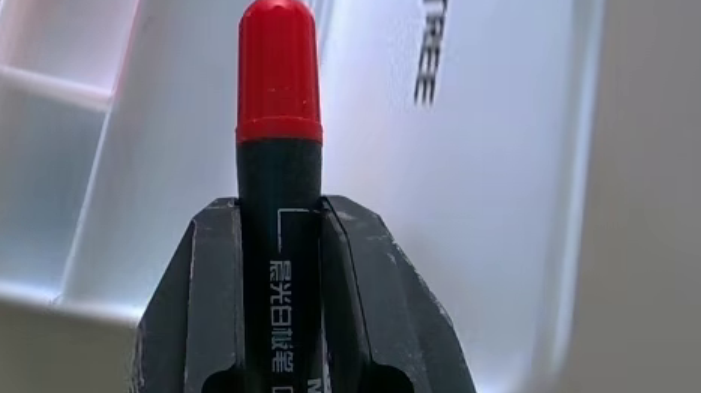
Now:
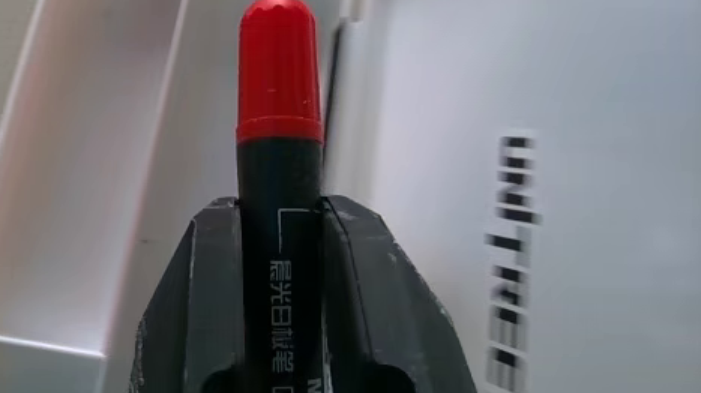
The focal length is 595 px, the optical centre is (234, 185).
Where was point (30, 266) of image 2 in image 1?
[53, 31]
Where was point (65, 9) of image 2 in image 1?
out of view
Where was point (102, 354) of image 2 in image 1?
[113, 103]
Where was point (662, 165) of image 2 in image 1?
out of view
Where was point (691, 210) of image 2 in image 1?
out of view
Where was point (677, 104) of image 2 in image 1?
out of view
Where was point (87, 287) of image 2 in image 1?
[100, 52]
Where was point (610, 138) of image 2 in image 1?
out of view
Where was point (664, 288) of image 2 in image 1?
out of view
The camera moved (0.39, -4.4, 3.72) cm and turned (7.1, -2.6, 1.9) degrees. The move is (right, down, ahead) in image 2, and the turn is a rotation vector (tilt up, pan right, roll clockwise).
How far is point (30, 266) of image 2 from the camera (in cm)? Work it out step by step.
Match in image 1: (53, 31)
Lens distortion: small
Corrected for the turn = (53, 31) rotated by (-7.1, 2.6, -1.9) degrees = (82, 114)
Parallax in y = 114 - 266 = -152 px
Pixels from centre = 114 - 185 = -71 px
Depth = (focal length * move down - pixels from centre * move ahead) / parallax = (595 * (-4.4) - (-71) * 3.72) / (-152) = (-2618 - (-264.12)) / (-152) = -2353.88 / (-152) = 15.5 cm
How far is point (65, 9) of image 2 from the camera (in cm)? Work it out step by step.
Match in image 1: out of view, so can't triangulate
Depth ≈ 16.9 cm
